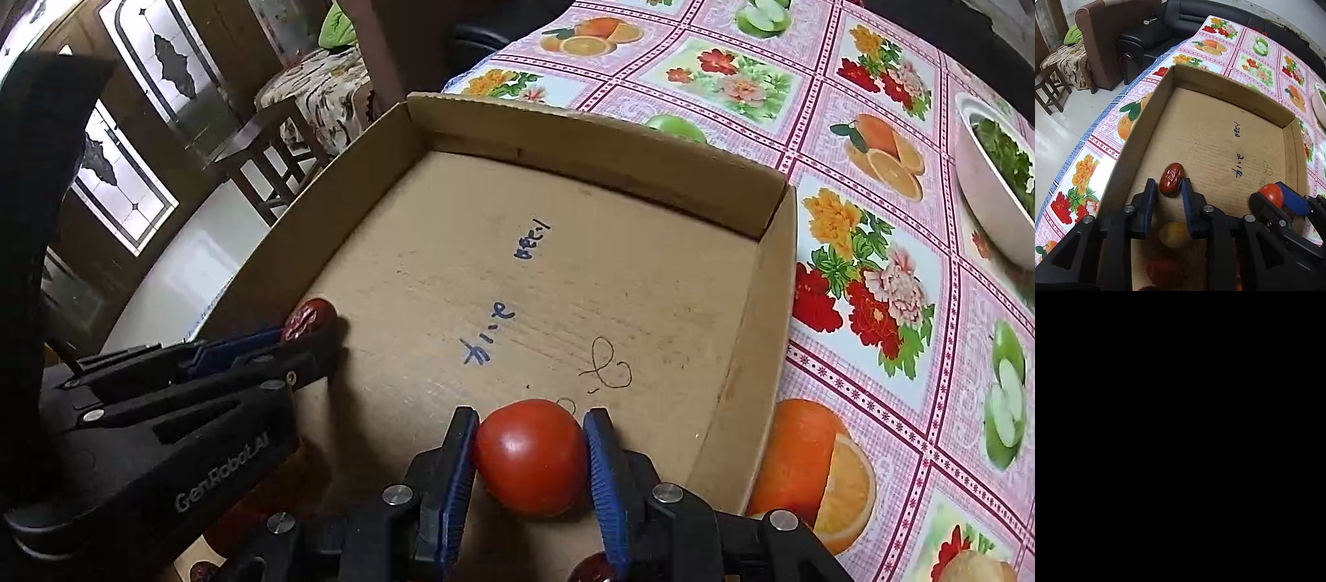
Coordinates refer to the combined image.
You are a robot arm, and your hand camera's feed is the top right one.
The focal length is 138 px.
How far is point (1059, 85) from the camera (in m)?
1.216
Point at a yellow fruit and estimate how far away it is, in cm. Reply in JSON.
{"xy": [1174, 234], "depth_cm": 9.3}
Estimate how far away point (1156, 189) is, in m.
0.128
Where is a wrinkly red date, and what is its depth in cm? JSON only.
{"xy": [1172, 182], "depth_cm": 11.2}
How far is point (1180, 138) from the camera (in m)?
0.152
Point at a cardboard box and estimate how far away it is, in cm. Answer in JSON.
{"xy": [1197, 76], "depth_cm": 16.1}
